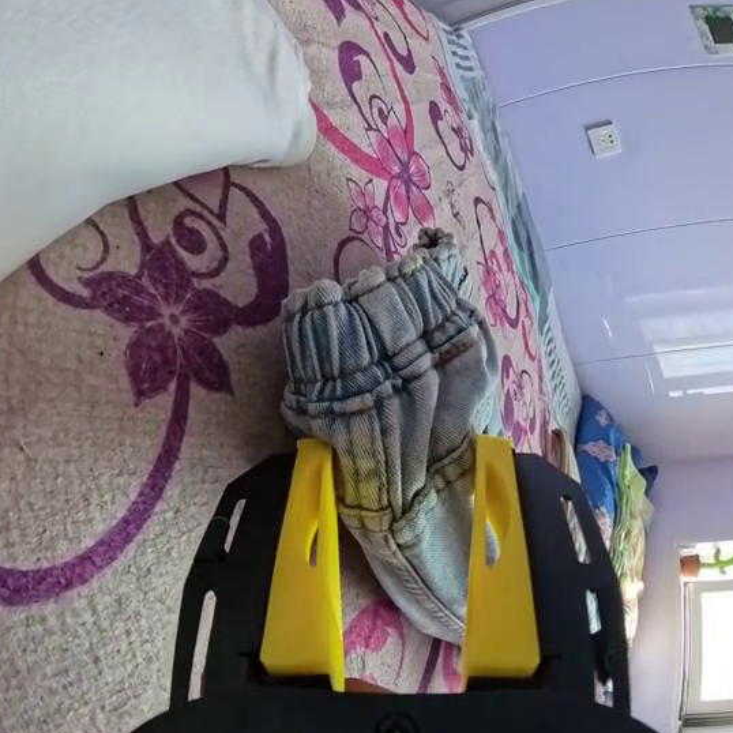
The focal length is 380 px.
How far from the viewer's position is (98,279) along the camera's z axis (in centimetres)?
14.6

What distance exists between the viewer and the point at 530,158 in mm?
1370

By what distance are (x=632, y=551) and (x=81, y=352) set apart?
194.5cm

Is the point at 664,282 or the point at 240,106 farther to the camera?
the point at 664,282

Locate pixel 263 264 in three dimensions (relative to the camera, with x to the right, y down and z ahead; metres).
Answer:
(-0.065, -0.065, 0.238)

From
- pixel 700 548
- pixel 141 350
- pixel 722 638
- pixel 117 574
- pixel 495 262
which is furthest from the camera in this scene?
pixel 700 548

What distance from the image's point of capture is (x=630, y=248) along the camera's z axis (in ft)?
4.577

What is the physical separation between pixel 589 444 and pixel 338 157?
5.643 ft

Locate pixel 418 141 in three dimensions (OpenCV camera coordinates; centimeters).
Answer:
(6.8, -33.3, 51.5)

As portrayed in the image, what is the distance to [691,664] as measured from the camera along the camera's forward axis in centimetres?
103.5

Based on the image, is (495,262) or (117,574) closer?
(117,574)

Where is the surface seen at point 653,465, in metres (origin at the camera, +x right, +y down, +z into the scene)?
(1.734, 0.539, 1.850)

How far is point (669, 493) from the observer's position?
1.748m

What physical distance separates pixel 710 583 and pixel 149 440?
8.093 feet

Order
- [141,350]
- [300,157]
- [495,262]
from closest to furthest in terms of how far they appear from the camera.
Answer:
[141,350]
[300,157]
[495,262]

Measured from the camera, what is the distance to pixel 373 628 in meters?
0.257

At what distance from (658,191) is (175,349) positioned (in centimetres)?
178.1

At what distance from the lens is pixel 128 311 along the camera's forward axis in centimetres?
15.5

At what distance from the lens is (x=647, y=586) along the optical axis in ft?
4.704

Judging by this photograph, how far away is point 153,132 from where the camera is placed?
0.398ft

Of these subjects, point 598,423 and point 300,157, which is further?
point 598,423

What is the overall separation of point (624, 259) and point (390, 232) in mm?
1546

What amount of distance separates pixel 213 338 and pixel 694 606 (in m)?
2.392
